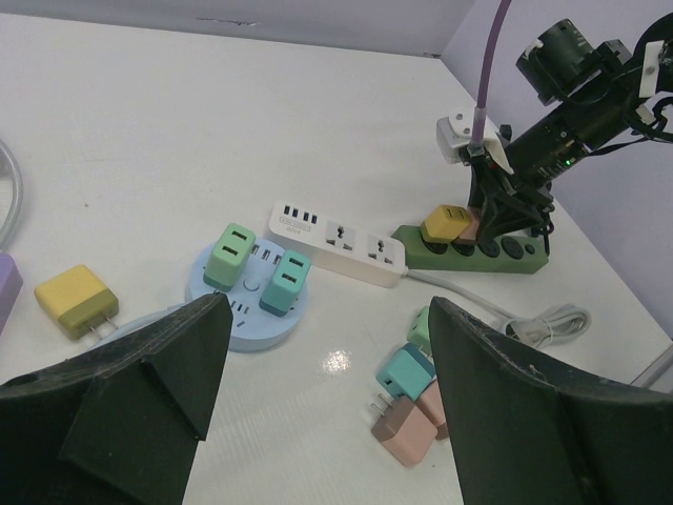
When the point at [28, 175] and the point at [110, 359] are compared by camera distance, the farther is the point at [28, 175].
Seen from the camera, the point at [312, 300] lies at a depth of 42.3cm.
Of the two, the point at [31, 118] and the point at [529, 18], the farther is the point at [529, 18].
Measured from the camera, the point at [24, 138] is 39.3cm away.
The camera is separated from the point at [225, 283] by 34.4cm.
Straight-line distance, the point at [24, 138] to the point at [110, 359]: 42.4cm.
